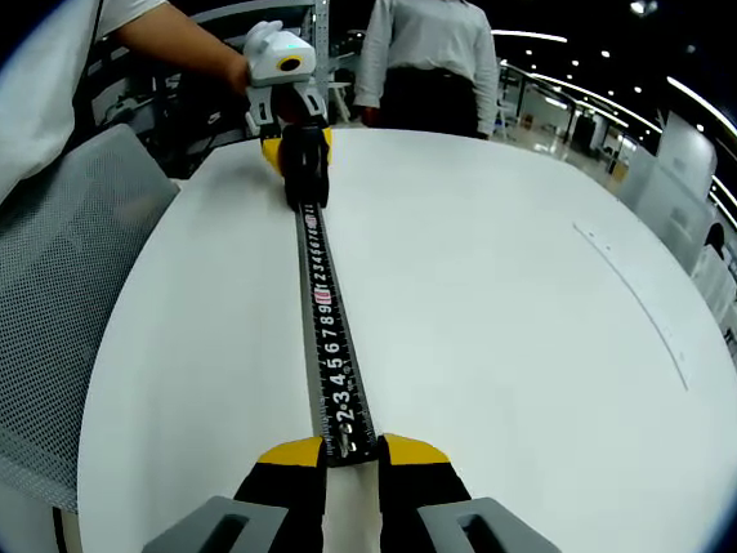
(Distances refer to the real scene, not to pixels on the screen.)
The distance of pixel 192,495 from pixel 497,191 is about 45 centimeters.
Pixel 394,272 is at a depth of 21 centimeters.
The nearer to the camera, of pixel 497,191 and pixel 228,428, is pixel 228,428.
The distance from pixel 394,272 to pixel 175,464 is 20 centimeters.
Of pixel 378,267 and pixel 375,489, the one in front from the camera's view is pixel 375,489.
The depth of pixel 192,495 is 8 centimeters.
